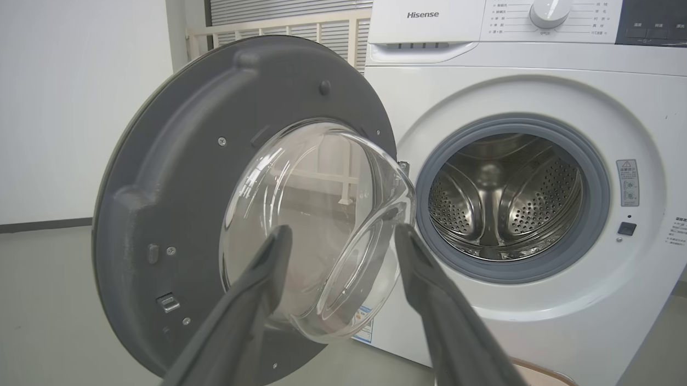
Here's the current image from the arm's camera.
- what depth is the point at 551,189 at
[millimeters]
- About 730 mm
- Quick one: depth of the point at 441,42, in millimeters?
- About 467 mm
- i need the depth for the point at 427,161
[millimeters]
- About 546 mm
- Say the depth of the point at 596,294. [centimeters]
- About 47.9 cm
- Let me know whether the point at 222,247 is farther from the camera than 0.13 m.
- Yes
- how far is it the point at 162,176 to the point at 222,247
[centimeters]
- About 8.8 cm
